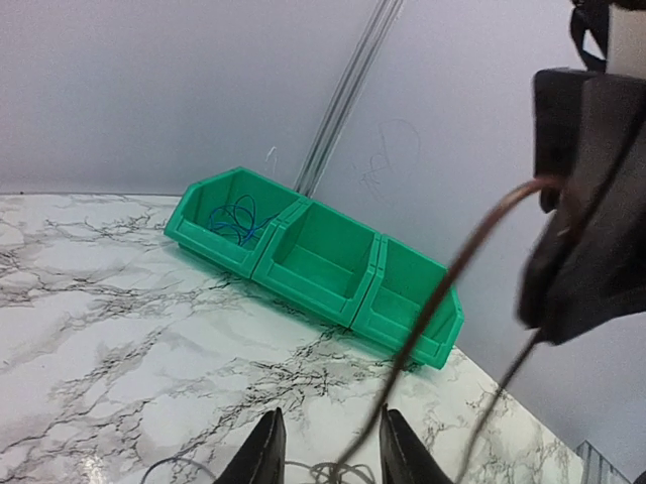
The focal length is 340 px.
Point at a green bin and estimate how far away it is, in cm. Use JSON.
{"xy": [319, 259], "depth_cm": 52.2}
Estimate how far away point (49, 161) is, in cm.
36.1
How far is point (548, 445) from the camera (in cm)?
33.5
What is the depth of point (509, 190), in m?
0.462
